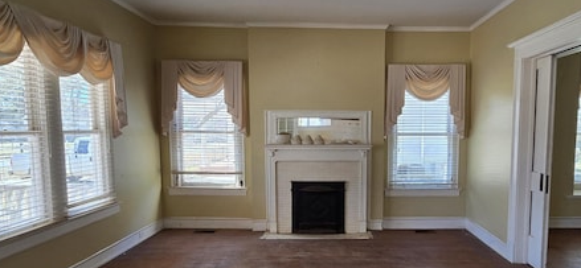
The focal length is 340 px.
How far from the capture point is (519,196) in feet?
10.5

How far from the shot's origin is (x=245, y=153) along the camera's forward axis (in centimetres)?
487

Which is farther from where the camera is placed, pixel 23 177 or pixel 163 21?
pixel 163 21

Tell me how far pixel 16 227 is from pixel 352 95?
11.7ft

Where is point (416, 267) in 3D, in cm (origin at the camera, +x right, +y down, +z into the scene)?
(129, 137, 325)

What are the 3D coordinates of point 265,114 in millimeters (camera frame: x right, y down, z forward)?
(-297, -253, 4688)

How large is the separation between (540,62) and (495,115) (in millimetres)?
825

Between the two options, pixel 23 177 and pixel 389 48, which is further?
pixel 389 48

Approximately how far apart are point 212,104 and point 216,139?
1.54ft

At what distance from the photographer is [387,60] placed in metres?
4.61

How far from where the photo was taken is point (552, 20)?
2.71 m

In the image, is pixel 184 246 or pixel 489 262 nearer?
pixel 489 262

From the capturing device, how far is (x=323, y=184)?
4.53m

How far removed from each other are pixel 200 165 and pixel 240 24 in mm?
1989

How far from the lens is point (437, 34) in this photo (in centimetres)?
452

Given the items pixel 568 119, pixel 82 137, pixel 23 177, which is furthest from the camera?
pixel 568 119

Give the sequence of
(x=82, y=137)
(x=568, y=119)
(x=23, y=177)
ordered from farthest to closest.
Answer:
(x=568, y=119)
(x=82, y=137)
(x=23, y=177)

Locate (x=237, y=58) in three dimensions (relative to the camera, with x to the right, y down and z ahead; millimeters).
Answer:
(-669, -1005, 4873)

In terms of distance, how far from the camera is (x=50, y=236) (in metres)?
3.13

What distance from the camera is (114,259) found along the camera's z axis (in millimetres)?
3866

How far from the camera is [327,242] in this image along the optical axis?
4161 mm

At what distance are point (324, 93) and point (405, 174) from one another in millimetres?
1619

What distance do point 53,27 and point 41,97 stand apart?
57cm
